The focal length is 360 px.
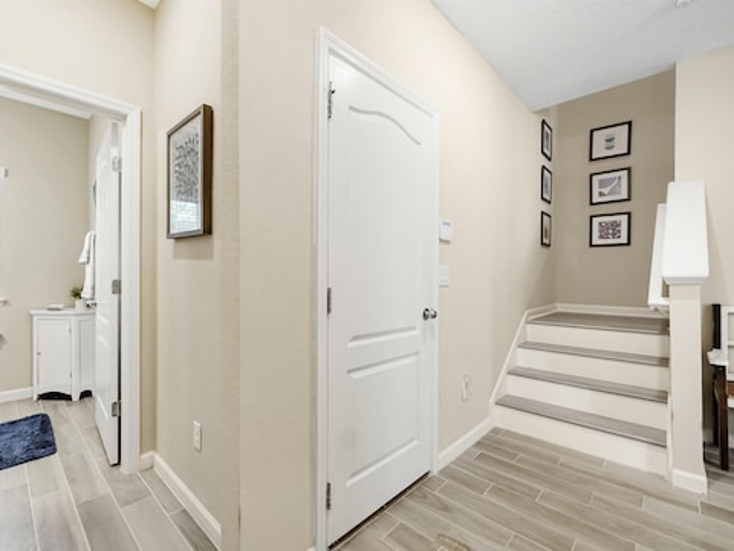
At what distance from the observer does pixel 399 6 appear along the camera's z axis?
1.88 metres

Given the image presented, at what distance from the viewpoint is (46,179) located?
326 centimetres

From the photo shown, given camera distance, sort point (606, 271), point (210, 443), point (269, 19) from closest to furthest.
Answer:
point (269, 19) → point (210, 443) → point (606, 271)

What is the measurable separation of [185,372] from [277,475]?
2.45ft

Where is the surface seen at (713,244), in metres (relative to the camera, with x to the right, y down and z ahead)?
(2.40, -0.22, 2.71)

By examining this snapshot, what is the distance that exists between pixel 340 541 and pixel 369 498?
0.72 ft

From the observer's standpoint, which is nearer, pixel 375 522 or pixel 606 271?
pixel 375 522

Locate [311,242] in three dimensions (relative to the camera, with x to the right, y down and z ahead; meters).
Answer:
(-0.23, -0.13, 1.42)

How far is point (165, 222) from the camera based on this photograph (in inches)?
73.9

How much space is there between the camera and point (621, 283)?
3.99 meters

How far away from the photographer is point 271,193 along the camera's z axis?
128cm

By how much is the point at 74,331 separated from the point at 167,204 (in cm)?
236

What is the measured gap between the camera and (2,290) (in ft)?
9.90

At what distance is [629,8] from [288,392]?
9.33 feet

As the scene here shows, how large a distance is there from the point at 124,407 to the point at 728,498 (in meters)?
3.31

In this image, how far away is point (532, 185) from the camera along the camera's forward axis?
359 centimetres

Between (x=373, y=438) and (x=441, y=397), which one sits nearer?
(x=373, y=438)

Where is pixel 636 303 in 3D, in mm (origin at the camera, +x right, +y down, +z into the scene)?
(2747, 294, 3917)

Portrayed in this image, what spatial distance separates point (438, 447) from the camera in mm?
2196

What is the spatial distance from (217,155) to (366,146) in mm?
668

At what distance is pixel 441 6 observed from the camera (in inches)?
85.2

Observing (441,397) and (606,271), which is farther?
(606,271)

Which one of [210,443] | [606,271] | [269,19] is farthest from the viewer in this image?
[606,271]
